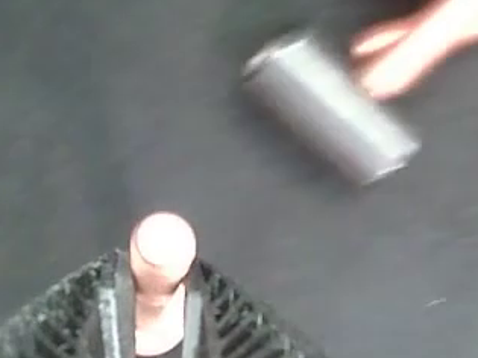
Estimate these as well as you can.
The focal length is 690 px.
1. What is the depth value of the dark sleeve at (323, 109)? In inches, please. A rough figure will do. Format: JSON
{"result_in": 6}
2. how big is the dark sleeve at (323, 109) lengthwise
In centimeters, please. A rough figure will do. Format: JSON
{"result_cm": 4}
